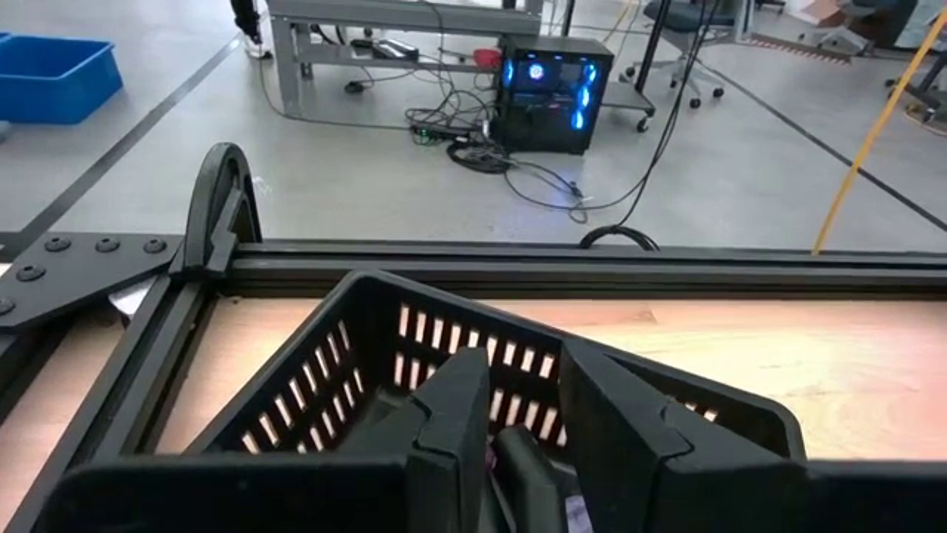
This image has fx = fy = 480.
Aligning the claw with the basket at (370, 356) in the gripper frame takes 5 centimetres to the left and 4 centimetres down.
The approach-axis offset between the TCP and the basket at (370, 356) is 7 centimetres.
